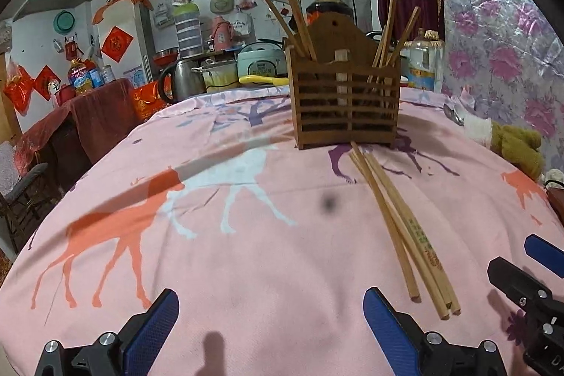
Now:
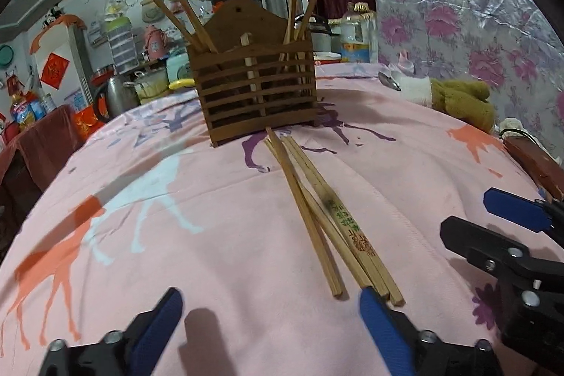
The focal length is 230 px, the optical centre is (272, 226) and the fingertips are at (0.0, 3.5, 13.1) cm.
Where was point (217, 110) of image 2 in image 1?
[308, 115]
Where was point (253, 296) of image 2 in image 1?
[346, 291]
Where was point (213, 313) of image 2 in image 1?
[309, 302]
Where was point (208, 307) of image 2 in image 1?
[303, 296]
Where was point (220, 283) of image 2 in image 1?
[317, 276]
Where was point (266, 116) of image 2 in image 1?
[351, 130]
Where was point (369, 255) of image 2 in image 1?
[439, 271]
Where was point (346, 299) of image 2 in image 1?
[419, 302]
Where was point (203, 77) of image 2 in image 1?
[300, 81]
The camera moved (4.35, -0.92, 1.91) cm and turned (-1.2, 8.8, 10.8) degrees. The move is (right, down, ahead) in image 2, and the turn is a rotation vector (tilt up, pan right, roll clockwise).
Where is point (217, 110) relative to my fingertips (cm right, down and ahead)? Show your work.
Same point in image 1: (308, 115)
Lens distortion: too large to triangulate
Depth by eye ≈ 24.2 cm
Right of the camera ≈ -6.4 cm
Down from the camera ≈ -13.7 cm
Offset = (right, down, depth) - fingertips = (-6.4, -13.7, 24.2) - (0.0, 3.5, 13.1) = (-6.4, -17.2, 11.1) cm
Between the fingers? no
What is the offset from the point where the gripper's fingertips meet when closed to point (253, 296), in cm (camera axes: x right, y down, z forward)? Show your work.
Same point in image 1: (346, 291)
Lens distortion: too large to triangulate
Depth by eye ≈ 12.6 cm
Right of the camera ≈ -1.0 cm
Down from the camera ≈ 4.0 cm
Offset = (right, down, depth) - fingertips = (-1.0, 4.0, 12.6) - (0.0, 3.5, 13.1) = (-1.0, 0.5, -0.5) cm
Between the fingers? yes
